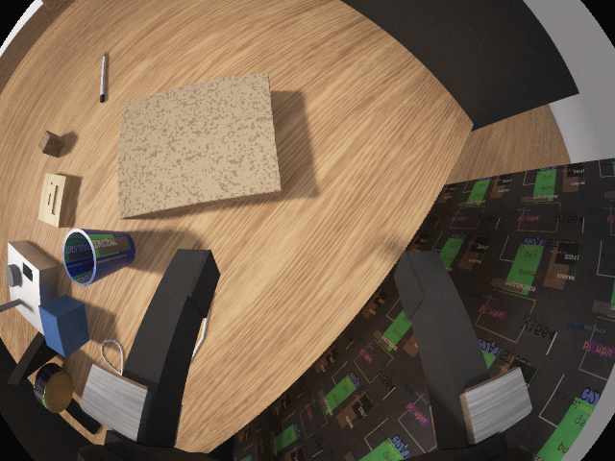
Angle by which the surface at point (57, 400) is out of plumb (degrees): 0 degrees
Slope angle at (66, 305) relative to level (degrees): 90 degrees
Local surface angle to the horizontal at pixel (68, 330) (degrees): 90 degrees
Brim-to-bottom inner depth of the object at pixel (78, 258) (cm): 6.9 centimetres
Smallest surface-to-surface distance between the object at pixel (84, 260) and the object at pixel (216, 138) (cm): 1.8 centimetres
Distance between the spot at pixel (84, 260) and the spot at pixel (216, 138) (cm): 17.8 centimetres
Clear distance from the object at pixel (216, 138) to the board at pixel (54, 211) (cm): 10.6 centimetres
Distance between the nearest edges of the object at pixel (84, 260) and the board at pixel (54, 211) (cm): 8.6 centimetres
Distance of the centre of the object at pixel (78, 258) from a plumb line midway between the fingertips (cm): 18.2 centimetres
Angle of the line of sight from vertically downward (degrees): 12 degrees
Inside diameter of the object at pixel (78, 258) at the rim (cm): 4.4 centimetres
